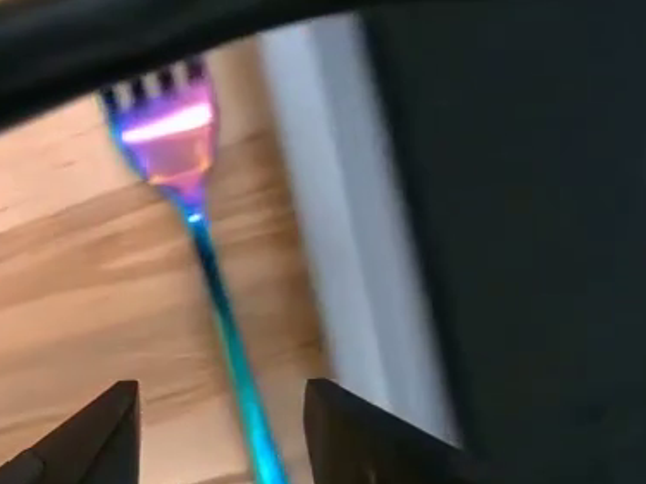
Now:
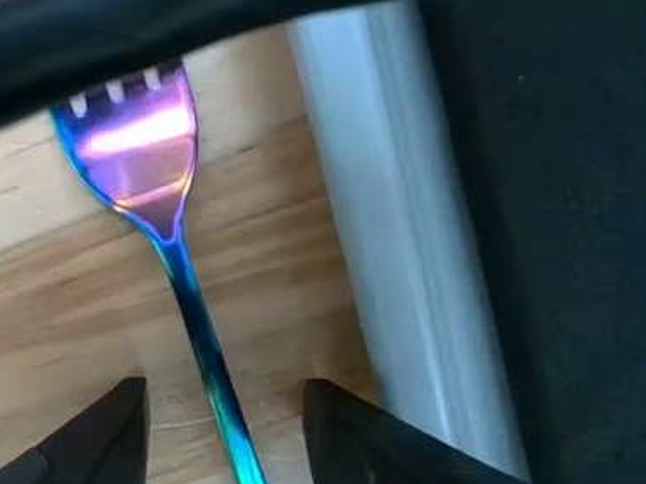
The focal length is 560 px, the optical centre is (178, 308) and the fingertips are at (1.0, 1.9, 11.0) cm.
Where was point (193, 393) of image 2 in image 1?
[205, 330]
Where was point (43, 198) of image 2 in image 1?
[95, 171]
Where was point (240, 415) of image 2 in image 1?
[238, 349]
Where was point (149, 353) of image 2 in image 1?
[171, 297]
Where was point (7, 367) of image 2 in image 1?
[64, 303]
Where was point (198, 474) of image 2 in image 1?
[206, 395]
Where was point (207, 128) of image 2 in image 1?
[223, 120]
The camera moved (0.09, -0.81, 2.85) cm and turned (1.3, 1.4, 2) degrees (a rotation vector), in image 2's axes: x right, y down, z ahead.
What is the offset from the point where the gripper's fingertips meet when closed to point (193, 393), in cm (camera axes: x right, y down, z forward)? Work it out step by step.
Match in image 1: (205, 330)
Lens distortion: small
Corrected for the turn = (205, 330) rotated by (-1.3, -1.4, -2) degrees = (192, 342)
Disparity in y = 342 - 393 = -51 px
Pixels from centre = 342 - 308 = 34 px
Depth = (focal length × move down - pixels from centre × move ahead) / disparity = (560 × (-0.81) - 34 × 2.85) / (-51) = (-453.6 - 96.9) / (-51) = -550.5 / (-51) = 10.8 cm
Right of the camera = (x - centre x) × depth / focal length = (193 - 178) × 10.8 / 560 = 0.3 cm
Down from the camera = (y - centre y) × depth / focal length = (393 - 308) × 10.8 / 560 = 1.6 cm
Offset = (right, down, depth) - fingertips = (0.3, 1.6, 10.8) - (1.0, 1.9, 11.0) = (-0.7, -0.3, -0.2) cm
Would closing now pinch that exact spot? yes
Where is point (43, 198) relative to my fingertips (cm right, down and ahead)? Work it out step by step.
Match in image 1: (95, 171)
Lens distortion: small
Corrected for the turn = (95, 171) rotated by (-1.3, -1.4, -2) degrees = (77, 187)
Disparity in x = 77 - 43 = 34 px
Pixels from centre = 77 - 178 = -101 px
Depth = (focal length × move right - pixels from centre × move ahead) / disparity = (560 × 0.09 - (-101) × 2.85) / 34 = (50.4 - (-287.85)) / 34 = 338.25 / 34 = 9.9 cm
Right of the camera = (x - centre x) × depth / focal length = (43 - 178) × 9.9 / 560 = -2.4 cm
Down from the camera = (y - centre y) × depth / focal length = (198 - 308) × 9.9 / 560 = -1.9 cm
Offset = (right, down, depth) - fingertips = (-2.4, -1.9, 9.9) - (1.0, 1.9, 11.0) = (-3.4, -3.8, -1.1) cm
Would closing now pinch that exact spot? no
